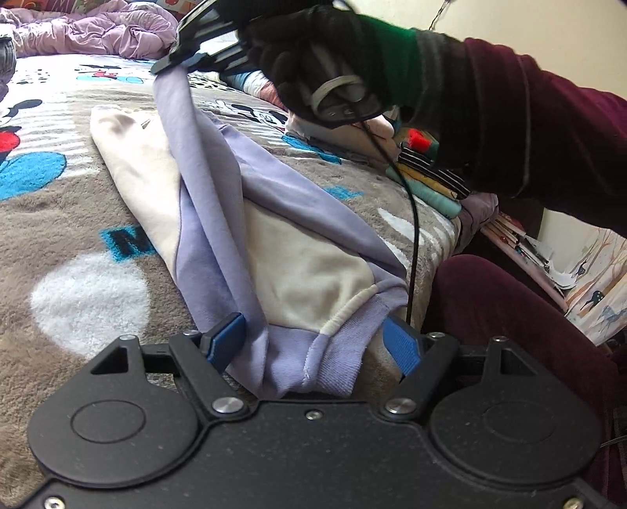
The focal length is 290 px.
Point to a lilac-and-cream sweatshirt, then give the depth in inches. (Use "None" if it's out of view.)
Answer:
[306, 266], 8.7 inches
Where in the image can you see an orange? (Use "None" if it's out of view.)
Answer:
None
